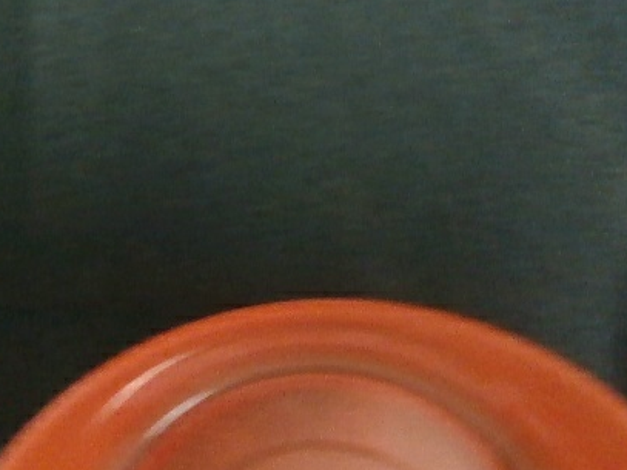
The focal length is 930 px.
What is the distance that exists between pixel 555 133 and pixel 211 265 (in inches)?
2.67

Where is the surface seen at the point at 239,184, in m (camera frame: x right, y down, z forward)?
(-0.014, -0.009, 0.173)

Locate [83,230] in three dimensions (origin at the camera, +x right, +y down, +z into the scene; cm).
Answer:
(-4.3, -0.1, 17.1)

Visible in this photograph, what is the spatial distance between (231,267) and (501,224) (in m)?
0.050

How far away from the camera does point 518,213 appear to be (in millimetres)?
176

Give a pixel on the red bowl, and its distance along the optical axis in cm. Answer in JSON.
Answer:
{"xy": [328, 450], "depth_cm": 17.4}

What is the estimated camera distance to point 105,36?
0.171 meters

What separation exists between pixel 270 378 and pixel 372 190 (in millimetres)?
39

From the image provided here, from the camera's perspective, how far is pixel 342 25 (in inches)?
6.81

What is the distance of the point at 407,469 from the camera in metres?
0.175

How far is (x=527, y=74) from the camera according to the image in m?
0.175

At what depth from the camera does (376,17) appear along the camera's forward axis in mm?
173

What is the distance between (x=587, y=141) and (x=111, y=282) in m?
0.092

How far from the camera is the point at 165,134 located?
17.2cm

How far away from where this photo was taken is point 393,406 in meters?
0.174
